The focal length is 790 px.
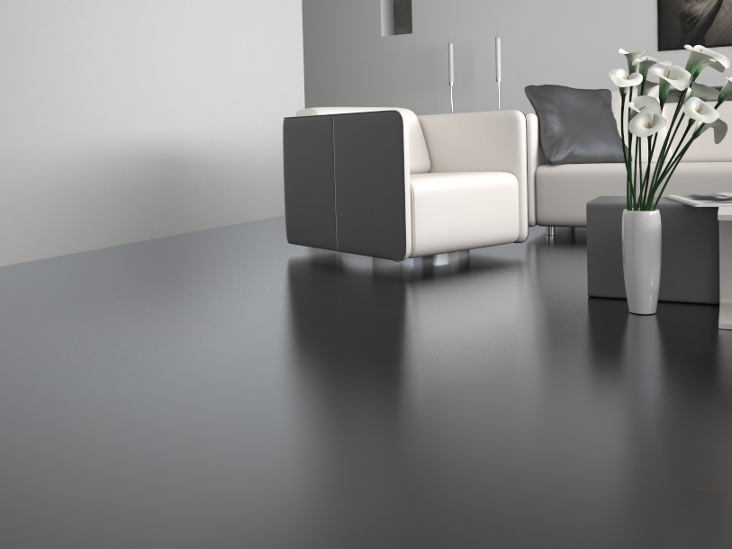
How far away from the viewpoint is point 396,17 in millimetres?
7277

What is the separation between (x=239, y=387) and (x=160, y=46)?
10.6 ft

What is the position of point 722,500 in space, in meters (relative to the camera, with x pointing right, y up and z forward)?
(0.52, -0.33, 1.24)

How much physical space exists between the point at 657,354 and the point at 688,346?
0.12m

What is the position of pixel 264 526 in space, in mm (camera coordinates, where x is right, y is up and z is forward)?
(-146, -355, 1185)

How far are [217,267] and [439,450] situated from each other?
7.25 ft

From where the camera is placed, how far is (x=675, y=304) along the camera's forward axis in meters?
2.55

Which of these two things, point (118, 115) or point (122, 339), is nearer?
point (122, 339)

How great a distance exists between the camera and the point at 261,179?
5.51 meters

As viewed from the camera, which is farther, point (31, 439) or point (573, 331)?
point (573, 331)

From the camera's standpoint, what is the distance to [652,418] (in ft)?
5.16

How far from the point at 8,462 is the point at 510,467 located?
0.86 metres

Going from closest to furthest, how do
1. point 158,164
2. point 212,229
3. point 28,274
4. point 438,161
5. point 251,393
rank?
1. point 251,393
2. point 28,274
3. point 438,161
4. point 158,164
5. point 212,229

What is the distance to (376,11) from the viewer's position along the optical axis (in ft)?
23.1

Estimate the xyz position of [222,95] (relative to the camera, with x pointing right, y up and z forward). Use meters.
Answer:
(-0.93, 1.16, 5.05)

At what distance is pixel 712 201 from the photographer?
2.46 m

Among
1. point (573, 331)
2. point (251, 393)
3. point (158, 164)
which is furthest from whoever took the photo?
point (158, 164)

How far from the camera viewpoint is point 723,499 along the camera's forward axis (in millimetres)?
1240

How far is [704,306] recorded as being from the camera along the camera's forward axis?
8.25 feet

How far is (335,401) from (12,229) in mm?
2600

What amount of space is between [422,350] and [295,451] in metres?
0.70

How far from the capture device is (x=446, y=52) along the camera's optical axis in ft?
22.4
